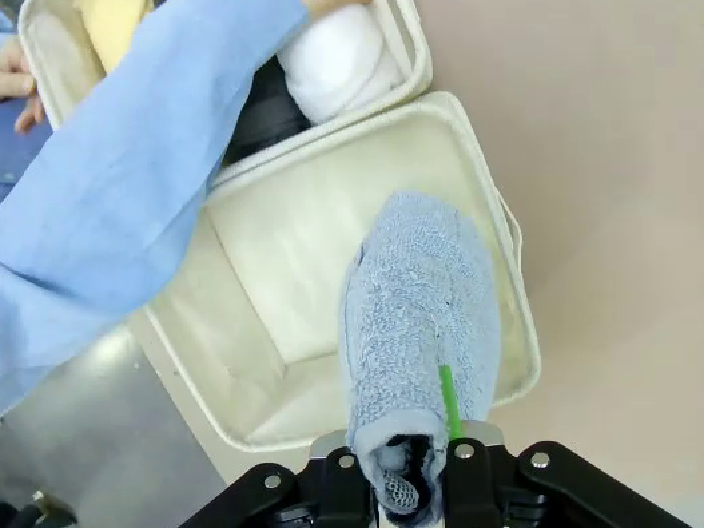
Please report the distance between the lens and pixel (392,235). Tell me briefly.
19.0 cm or so.
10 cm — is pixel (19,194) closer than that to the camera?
No.
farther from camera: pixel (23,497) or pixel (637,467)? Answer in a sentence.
My answer is pixel (23,497).
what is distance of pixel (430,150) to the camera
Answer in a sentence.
I'd say 41.6 cm.
